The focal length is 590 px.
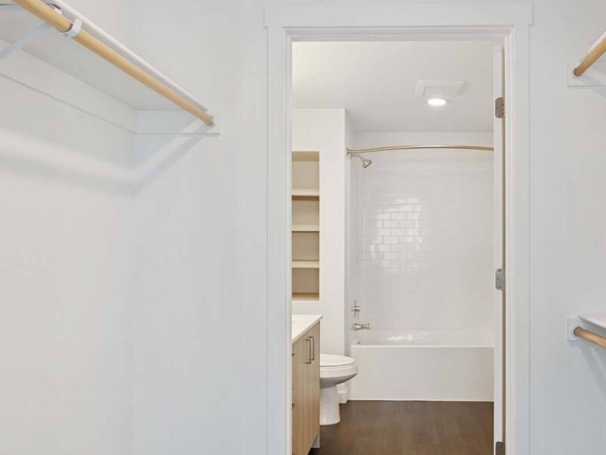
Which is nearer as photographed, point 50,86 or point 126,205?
point 50,86

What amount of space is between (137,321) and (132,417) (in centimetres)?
36

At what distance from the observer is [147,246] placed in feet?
7.56

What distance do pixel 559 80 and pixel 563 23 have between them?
207 millimetres

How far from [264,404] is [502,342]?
95 centimetres

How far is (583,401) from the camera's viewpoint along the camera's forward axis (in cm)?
199

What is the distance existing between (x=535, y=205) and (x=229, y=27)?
1.30 m

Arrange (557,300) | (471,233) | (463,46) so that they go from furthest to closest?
(471,233)
(463,46)
(557,300)

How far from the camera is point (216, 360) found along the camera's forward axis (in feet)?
7.32

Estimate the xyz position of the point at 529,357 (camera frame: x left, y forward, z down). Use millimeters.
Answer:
(-829, 2034, 477)

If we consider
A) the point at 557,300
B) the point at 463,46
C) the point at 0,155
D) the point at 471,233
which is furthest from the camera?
the point at 471,233

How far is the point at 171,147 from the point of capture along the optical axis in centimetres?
231

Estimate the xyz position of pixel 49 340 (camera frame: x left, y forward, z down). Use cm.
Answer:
(71, 179, 33)

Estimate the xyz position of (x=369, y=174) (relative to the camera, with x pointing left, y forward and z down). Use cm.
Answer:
(-62, 539, -48)

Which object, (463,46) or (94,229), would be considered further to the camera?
(463,46)

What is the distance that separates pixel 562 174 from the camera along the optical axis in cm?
206

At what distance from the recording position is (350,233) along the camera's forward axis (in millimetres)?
5118

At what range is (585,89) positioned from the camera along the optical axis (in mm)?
2068

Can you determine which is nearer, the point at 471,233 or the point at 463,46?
the point at 463,46

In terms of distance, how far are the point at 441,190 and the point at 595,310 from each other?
3.32m

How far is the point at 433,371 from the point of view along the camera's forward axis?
14.7 ft

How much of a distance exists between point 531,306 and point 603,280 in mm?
280

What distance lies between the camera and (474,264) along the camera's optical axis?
17.0ft
